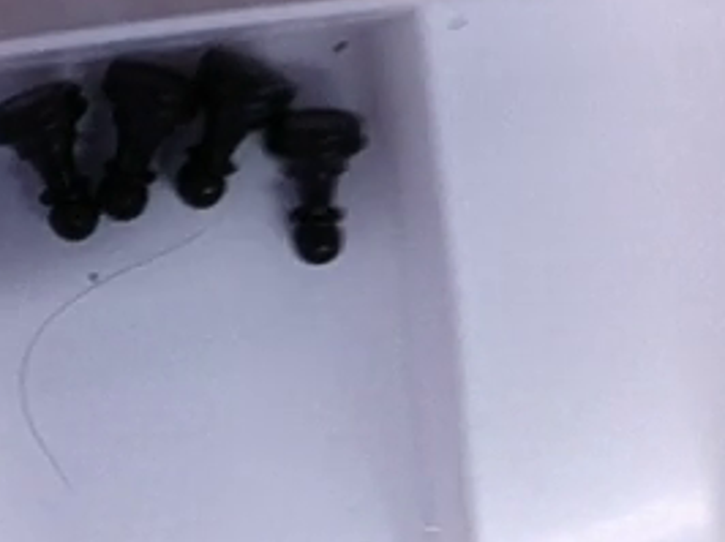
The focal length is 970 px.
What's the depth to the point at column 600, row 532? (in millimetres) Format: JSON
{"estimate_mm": 180}
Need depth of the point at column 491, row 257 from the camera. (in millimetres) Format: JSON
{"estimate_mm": 166}
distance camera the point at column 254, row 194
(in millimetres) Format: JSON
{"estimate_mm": 156}
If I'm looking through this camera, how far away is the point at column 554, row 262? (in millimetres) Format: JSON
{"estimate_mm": 168}
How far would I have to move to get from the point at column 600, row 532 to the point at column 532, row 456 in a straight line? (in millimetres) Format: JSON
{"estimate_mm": 23}
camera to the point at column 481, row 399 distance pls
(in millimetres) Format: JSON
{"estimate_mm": 170}
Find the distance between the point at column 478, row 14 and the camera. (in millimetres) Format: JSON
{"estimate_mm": 158}
